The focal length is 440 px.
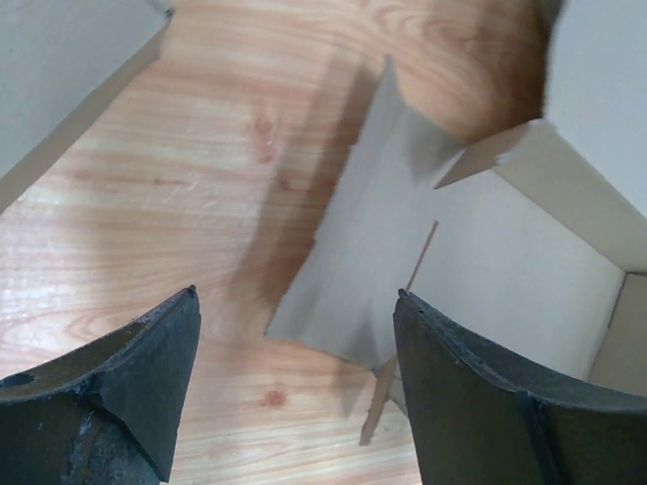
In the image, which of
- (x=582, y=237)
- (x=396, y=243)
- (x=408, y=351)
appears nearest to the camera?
(x=408, y=351)

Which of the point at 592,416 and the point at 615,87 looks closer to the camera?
the point at 592,416

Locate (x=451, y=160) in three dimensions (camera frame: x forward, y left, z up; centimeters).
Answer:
(33.3, -9.5, 6.2)

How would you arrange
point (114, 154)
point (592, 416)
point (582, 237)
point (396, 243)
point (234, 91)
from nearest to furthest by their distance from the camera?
point (592, 416) < point (114, 154) < point (234, 91) < point (396, 243) < point (582, 237)

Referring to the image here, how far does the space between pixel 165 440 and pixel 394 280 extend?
23.4cm

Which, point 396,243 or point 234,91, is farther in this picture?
point 396,243

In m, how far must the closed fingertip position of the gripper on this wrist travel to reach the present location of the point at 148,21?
0.13

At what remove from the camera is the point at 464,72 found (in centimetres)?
32.9

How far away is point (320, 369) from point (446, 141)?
0.619 ft

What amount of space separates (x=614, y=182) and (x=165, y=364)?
0.35 m

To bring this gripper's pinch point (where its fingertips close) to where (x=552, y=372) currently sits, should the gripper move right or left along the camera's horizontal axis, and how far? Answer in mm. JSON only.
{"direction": "right", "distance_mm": 54}

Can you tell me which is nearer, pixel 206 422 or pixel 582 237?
pixel 206 422

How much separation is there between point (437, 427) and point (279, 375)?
0.20m

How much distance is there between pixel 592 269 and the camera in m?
0.43

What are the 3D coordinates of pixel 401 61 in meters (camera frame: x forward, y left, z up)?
(0.303, -0.053, 0.124)

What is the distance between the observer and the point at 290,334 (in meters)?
0.29

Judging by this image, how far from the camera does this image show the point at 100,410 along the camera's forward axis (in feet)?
0.23

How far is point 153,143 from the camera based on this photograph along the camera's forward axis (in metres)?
0.23

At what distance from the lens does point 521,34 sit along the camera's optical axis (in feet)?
1.15

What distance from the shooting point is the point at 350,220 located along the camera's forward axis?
0.29 m

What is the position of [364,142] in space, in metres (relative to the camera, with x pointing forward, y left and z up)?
(0.281, -0.026, 0.063)

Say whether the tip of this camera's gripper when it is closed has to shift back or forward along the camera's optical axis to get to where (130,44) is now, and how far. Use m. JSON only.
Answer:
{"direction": "forward", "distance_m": 0.021}

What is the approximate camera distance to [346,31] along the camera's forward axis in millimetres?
280

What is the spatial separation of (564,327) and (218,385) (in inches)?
12.97

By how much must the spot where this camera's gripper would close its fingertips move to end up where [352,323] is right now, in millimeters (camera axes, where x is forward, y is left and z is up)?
(160, -29, -39)

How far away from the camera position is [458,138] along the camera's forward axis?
13.14 inches

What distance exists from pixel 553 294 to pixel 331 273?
0.769 feet
